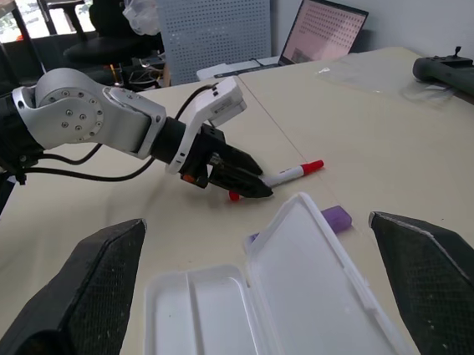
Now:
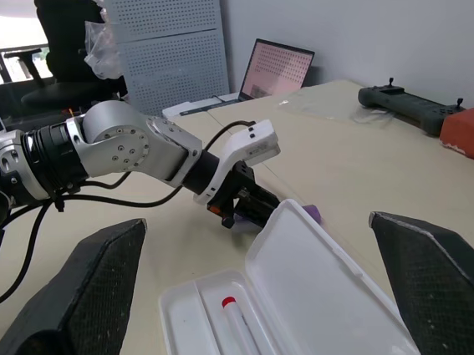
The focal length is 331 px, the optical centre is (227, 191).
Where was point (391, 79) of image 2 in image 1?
[458, 48]
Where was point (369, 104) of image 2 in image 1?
[426, 78]
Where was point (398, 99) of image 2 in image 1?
[463, 74]
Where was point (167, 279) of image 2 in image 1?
[161, 264]
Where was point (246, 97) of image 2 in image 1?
[286, 61]
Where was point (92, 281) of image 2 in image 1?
on the gripper
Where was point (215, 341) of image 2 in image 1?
[198, 344]
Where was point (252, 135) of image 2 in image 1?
moved
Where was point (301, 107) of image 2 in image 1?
[344, 77]
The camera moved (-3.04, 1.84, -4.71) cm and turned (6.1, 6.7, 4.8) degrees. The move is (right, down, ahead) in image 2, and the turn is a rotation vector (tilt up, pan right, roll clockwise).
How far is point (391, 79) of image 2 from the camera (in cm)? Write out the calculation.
Match in image 1: (458, 48)
Lens distortion: small
With the camera's turn undone = (458, 48) rotated by (-6.1, -6.7, -4.8) degrees = (387, 81)
Disparity in x = 387 − 391 = -4 px, too small to triangulate
Depth ≈ 73.7 cm
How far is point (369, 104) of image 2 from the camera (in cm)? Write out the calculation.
Match in image 1: (426, 78)
Lens distortion: small
With the camera's turn undone = (426, 78) rotated by (-6.1, -6.7, -4.8) degrees = (364, 108)
Disparity in x = 364 − 369 = -5 px, too small to triangulate
Depth ≈ 69.1 cm
